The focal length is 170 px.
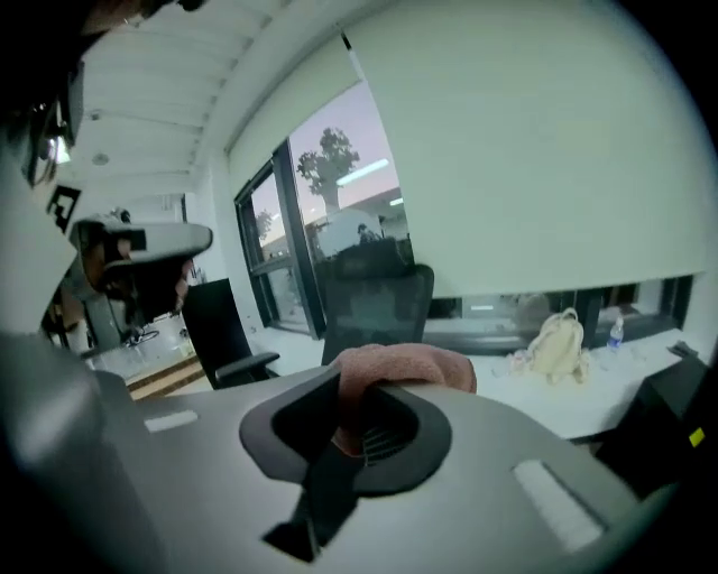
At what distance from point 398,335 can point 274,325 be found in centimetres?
166.9

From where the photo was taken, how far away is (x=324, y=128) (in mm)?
818

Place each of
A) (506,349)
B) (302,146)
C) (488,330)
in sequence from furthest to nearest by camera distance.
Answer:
1. (302,146)
2. (488,330)
3. (506,349)

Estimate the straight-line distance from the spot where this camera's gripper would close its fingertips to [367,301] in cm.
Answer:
63.5

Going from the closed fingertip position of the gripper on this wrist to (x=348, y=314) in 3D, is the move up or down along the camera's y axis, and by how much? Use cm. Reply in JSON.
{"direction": "down", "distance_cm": 9.9}

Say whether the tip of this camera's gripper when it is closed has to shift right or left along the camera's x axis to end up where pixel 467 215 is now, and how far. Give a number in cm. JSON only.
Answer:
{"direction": "right", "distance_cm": 42.7}

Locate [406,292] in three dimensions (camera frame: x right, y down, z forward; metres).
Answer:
(0.192, 0.040, 0.648)

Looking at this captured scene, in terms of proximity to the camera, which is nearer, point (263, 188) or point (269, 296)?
point (263, 188)

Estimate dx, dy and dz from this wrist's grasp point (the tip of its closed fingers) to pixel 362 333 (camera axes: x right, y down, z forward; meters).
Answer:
(0.029, 0.169, 0.598)

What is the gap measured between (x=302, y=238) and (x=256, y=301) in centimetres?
109.9

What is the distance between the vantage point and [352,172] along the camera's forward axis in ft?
2.729

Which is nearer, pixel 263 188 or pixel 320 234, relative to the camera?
pixel 320 234

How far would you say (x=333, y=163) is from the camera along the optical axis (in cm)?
87.9

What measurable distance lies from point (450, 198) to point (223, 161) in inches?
94.82

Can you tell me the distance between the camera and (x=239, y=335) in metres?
1.159

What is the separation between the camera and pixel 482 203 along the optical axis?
1.685 feet

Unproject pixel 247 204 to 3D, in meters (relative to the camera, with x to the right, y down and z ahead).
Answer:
(-1.219, -0.856, 1.581)

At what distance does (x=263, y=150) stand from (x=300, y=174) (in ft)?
1.681

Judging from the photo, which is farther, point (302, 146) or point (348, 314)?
point (302, 146)

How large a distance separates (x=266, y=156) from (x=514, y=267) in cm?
175.0

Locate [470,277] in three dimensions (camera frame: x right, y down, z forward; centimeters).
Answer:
(45.1, -1.8, 60.2)

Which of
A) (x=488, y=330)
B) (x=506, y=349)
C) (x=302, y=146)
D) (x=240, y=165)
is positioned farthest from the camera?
(x=240, y=165)

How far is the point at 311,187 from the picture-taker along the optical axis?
3.408 ft

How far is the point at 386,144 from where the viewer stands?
2.175 feet

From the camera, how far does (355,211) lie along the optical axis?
35.92 inches

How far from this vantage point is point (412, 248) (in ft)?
2.371

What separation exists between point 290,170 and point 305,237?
558 millimetres
